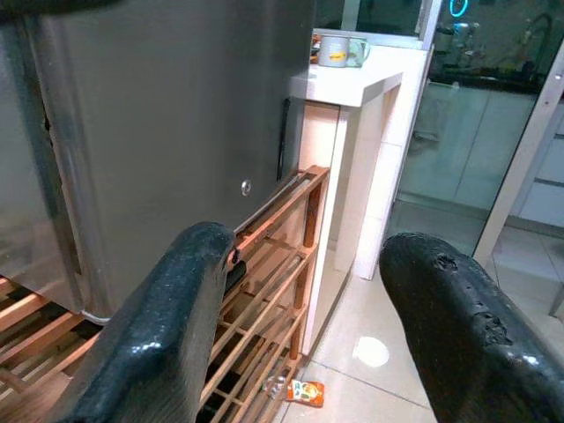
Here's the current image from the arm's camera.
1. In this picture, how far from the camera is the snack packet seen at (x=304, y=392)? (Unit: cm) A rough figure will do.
89 cm
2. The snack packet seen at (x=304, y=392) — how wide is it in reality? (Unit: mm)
52 mm
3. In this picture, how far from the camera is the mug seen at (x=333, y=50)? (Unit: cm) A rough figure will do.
93 cm
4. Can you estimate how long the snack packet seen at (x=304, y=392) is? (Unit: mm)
90 mm
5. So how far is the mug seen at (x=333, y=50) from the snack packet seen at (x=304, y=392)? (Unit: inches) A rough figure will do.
35 in
